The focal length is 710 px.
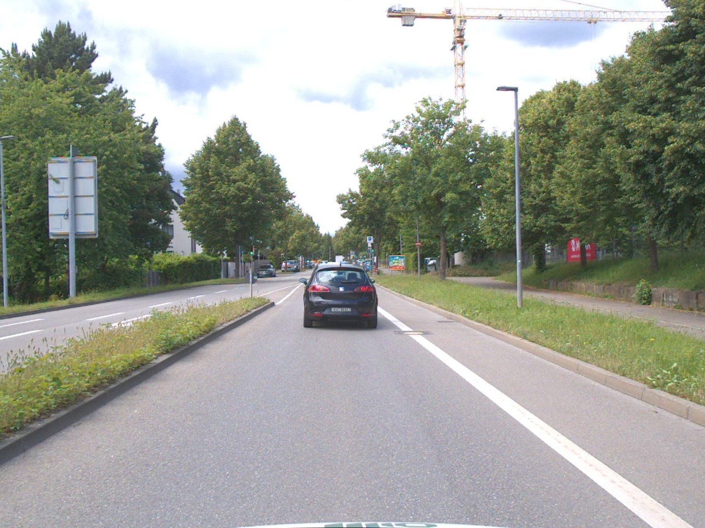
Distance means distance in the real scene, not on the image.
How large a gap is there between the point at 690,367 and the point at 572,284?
96.5ft

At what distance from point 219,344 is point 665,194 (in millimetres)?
15583

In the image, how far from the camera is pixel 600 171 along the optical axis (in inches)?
1115

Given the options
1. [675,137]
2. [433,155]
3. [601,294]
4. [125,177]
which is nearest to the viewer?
[675,137]

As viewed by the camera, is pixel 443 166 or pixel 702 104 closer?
pixel 702 104

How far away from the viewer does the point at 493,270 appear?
209 ft

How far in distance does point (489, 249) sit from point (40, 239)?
4203 cm

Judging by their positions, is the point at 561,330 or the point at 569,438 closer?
the point at 569,438

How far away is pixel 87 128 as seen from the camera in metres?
36.9

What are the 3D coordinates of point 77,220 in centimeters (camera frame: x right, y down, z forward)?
(-1244, -188, 3198)

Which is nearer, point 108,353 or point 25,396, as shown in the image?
point 25,396

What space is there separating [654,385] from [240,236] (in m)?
53.4

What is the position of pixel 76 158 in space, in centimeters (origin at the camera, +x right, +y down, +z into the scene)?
(-1255, -459, 3220)

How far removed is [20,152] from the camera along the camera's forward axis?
112 feet

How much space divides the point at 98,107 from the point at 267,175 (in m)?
19.2

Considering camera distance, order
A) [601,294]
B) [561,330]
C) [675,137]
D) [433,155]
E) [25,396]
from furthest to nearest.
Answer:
[433,155] → [601,294] → [675,137] → [561,330] → [25,396]

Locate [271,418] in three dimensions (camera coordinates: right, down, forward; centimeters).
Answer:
(-81, 147, 709)

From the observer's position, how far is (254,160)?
59.6 m

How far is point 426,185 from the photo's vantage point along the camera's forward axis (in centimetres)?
4204

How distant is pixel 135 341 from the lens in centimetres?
1027

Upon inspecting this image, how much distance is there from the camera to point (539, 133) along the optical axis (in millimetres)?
38288

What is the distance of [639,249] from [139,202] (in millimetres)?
27922

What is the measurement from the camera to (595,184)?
93.7 ft
